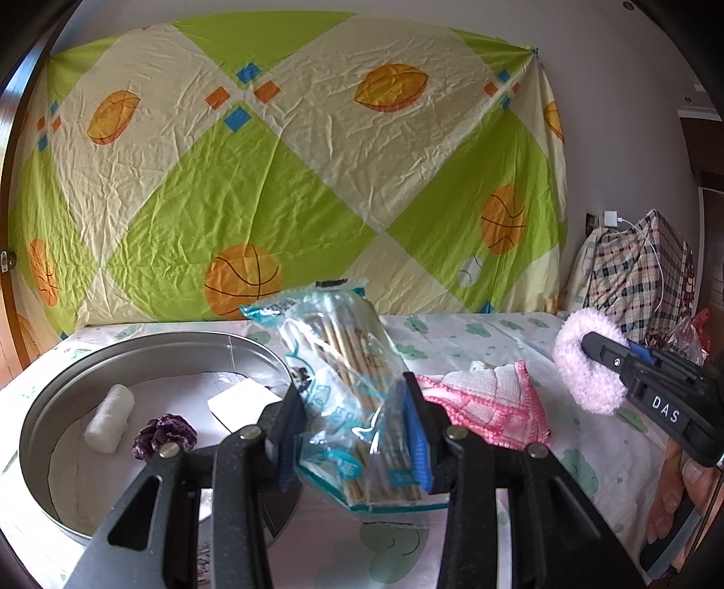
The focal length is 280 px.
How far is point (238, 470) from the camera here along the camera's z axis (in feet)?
0.187

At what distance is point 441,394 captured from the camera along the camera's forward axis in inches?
7.73

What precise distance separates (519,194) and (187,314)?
0.754 meters

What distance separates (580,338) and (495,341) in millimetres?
307

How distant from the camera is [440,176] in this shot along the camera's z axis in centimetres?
46.6

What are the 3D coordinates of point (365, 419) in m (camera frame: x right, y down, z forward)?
(0.004, 0.037, 0.088)

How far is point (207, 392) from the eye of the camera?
273 millimetres

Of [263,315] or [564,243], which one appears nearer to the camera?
[263,315]

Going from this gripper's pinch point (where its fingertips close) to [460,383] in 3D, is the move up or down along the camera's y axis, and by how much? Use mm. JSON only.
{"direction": "down", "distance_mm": 24}

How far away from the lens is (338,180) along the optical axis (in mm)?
434

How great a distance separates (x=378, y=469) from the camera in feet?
0.268

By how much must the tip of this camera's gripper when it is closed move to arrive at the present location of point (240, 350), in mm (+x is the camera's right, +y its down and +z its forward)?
(-124, 10, 154)

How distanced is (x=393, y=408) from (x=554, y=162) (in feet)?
2.456

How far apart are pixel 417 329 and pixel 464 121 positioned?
0.439 metres

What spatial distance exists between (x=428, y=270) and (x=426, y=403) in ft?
1.598

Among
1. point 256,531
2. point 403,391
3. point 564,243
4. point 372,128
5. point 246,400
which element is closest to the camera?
point 256,531

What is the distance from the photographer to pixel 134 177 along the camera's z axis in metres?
0.343

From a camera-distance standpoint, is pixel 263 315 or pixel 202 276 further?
pixel 202 276

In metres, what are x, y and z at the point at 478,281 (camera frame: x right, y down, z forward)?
(0.276, -0.063, 0.567)

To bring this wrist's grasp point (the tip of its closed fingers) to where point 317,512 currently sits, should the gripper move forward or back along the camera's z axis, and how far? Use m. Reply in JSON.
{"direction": "forward", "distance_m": 0.027}

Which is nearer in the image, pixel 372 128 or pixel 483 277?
pixel 372 128

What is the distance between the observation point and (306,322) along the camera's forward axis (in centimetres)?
10.6

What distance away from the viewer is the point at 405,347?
418 millimetres

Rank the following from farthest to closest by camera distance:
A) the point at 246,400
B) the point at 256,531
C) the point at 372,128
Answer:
1. the point at 372,128
2. the point at 246,400
3. the point at 256,531

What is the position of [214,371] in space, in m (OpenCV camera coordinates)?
(-0.170, 0.075, 0.301)

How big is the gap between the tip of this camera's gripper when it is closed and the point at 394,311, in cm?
44.3

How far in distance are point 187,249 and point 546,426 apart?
0.550 meters
